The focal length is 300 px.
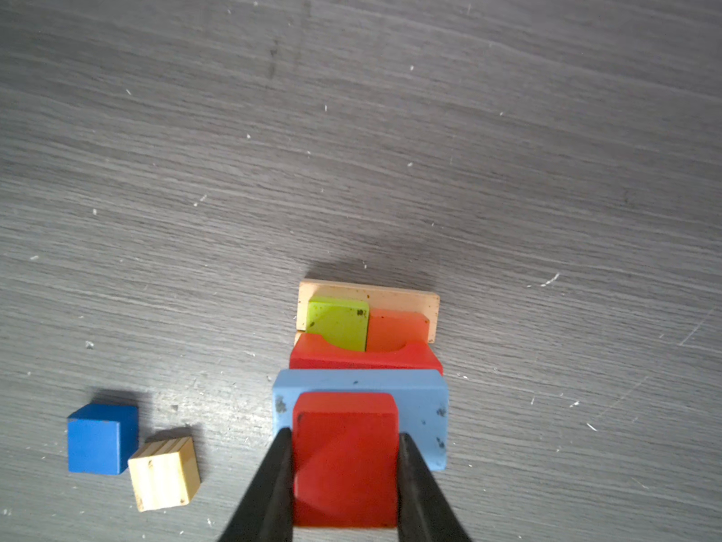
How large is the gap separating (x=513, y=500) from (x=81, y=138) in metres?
0.318

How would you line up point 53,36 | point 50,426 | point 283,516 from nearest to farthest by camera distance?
point 283,516 < point 53,36 < point 50,426

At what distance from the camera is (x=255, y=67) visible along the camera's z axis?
6.32 inches

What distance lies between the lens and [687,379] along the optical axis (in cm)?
18.1

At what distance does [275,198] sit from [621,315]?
0.208m

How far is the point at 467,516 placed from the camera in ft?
0.619

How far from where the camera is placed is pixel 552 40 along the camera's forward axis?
0.530ft

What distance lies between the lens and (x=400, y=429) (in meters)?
0.102

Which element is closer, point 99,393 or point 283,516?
point 283,516

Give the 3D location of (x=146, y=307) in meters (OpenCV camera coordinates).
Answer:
(-0.123, 0.020, 0.173)

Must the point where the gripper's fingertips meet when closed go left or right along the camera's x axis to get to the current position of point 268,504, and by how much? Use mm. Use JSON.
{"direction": "left", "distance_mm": 17}

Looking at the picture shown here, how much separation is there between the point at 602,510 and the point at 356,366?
0.197m

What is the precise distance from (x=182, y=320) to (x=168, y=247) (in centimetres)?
4.0

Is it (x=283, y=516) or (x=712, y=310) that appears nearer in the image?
(x=283, y=516)

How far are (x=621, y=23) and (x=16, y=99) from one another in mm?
323

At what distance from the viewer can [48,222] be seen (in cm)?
16.7

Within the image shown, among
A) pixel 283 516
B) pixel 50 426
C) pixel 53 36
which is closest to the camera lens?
pixel 283 516

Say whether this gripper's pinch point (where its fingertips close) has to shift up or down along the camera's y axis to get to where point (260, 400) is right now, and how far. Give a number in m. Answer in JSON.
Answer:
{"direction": "down", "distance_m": 0.021}

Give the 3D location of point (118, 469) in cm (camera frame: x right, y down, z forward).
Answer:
(-13.5, 10.4, 16.6)

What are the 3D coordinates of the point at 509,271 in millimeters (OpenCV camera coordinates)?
(84, 0, 174)

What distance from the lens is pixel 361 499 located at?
0.257ft

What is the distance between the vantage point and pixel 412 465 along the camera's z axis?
0.075 meters

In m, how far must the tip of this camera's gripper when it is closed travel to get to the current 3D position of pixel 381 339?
0.058

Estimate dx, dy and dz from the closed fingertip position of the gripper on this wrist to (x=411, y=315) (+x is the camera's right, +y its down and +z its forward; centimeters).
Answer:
(2.7, -3.0, 5.8)

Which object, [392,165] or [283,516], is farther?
[392,165]

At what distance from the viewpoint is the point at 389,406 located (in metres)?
0.082

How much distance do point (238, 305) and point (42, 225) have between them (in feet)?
0.381
